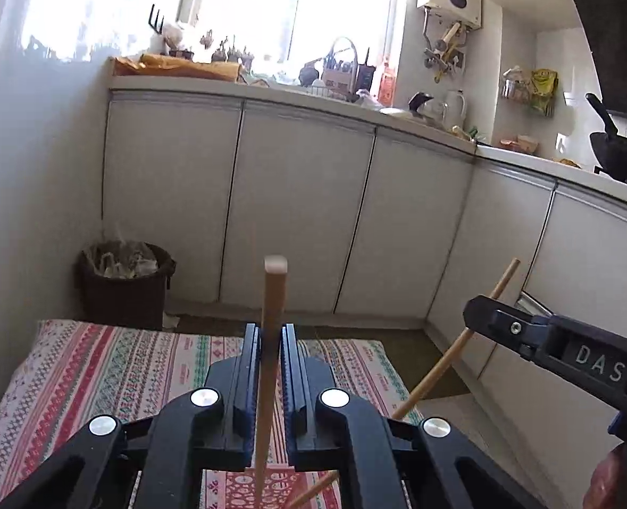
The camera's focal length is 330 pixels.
(1) Range to pixel 317,341 in mm? Roughly is fine. Use a full sentence.
Solution: Pixel 317,341 sits 573 mm from the camera.
(2) So how far away from us is pixel 445,54 in this picture in mm? Roughly is fine. Use a full sentence.
Solution: Pixel 445,54 is at a depth of 1338 mm.
(3) how far away is pixel 504,64 from the camera in this shot
Give it in mm. Roughly is fine. Use a full sentence.
Solution: Along the camera's viewing axis, pixel 504,64 is 1148 mm out.
(4) Along the viewing direction, how far away is pixel 27,265 in mm? Roughly is fine. Use a full sentence.
Solution: The depth at pixel 27,265 is 454 mm.
